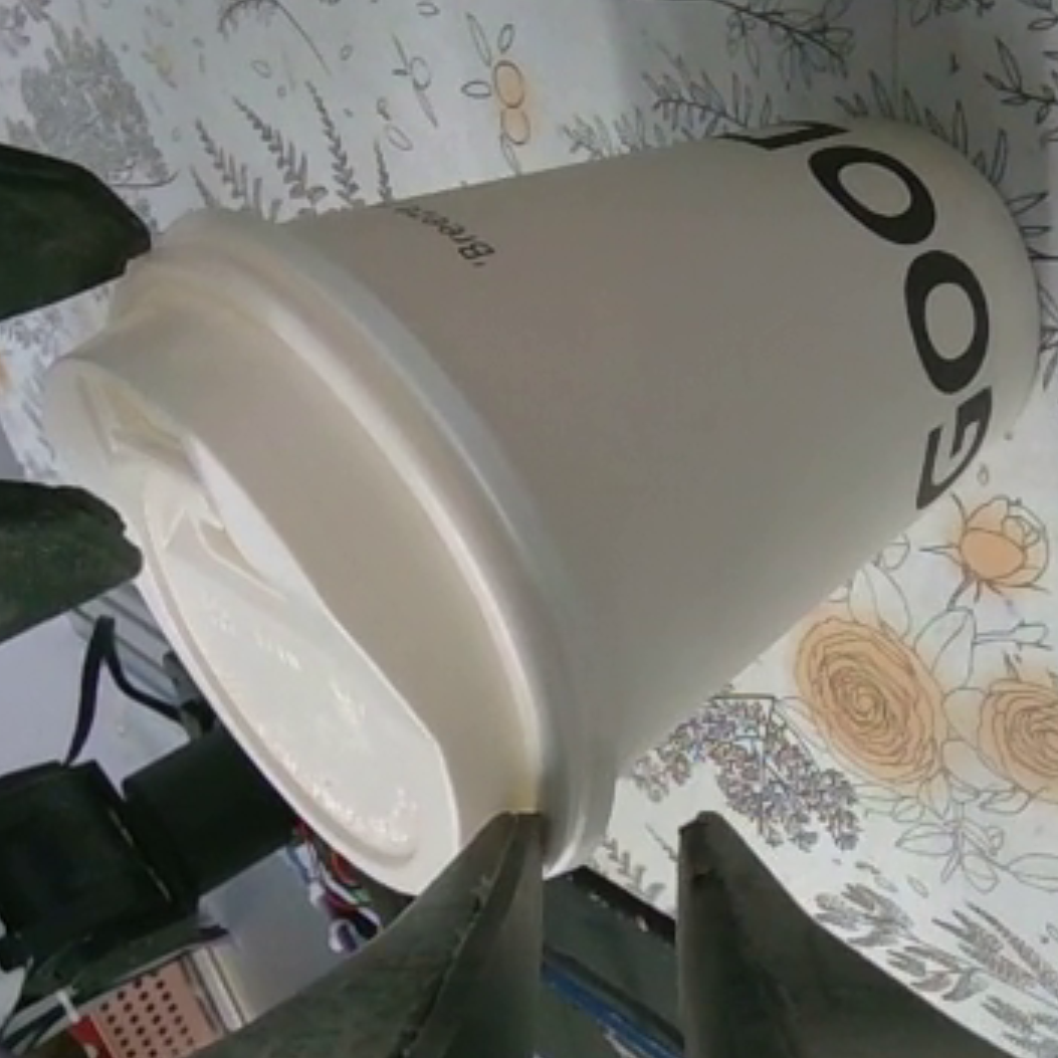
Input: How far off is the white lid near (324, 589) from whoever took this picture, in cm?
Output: 13.1 cm
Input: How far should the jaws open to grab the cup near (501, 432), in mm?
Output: 71 mm
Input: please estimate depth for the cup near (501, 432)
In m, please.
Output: 0.132 m
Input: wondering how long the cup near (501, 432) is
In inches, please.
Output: 4.7 in
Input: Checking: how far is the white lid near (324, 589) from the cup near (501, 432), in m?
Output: 0.024 m
